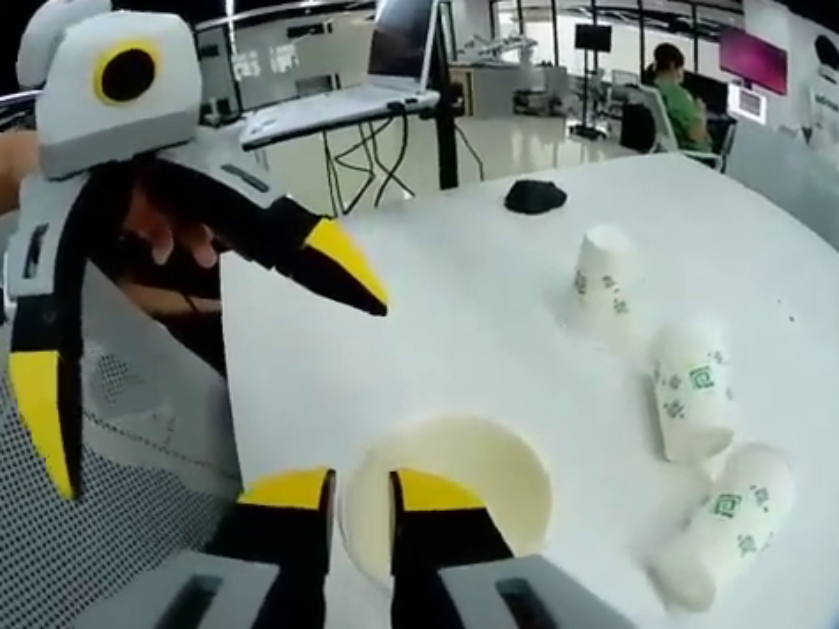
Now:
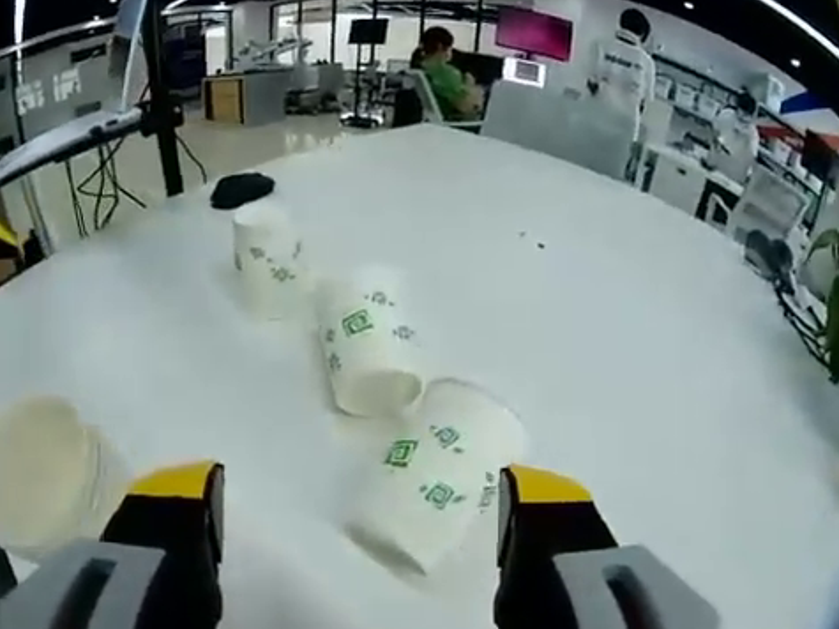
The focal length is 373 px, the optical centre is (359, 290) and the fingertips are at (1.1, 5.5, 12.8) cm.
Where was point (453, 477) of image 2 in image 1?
[756, 531]
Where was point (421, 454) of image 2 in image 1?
[743, 509]
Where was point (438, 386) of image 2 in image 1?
[755, 450]
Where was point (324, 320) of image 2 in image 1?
[664, 365]
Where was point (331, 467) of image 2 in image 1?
[644, 507]
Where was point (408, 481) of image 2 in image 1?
[731, 530]
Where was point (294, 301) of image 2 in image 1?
[621, 334]
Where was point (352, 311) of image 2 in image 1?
[698, 366]
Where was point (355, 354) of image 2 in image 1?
[698, 407]
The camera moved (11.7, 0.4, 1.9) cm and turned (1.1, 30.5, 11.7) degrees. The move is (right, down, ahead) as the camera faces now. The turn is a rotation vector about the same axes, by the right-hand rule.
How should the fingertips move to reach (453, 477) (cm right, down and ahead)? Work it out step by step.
Same point in image 1: (756, 531)
Lens distortion: too large to triangulate
Depth ≈ 14.3 cm
Right of the camera ≈ 4.1 cm
Down from the camera ≈ 8.1 cm
From the fingertips = (right, down, depth) − fingertips = (4.1, 8.1, 14.3) − (1.1, 5.5, 12.8) = (3.0, 2.6, 1.5) cm
Between the fingers? no
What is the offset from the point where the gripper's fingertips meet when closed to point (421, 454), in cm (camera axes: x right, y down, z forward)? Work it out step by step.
Same point in image 1: (743, 509)
Lens distortion: too large to triangulate
Depth ≈ 15.3 cm
Right of the camera ≈ 2.8 cm
Down from the camera ≈ 7.3 cm
From the fingertips = (right, down, depth) − fingertips = (2.8, 7.3, 15.3) − (1.1, 5.5, 12.8) = (1.7, 1.8, 2.5) cm
Between the fingers? no
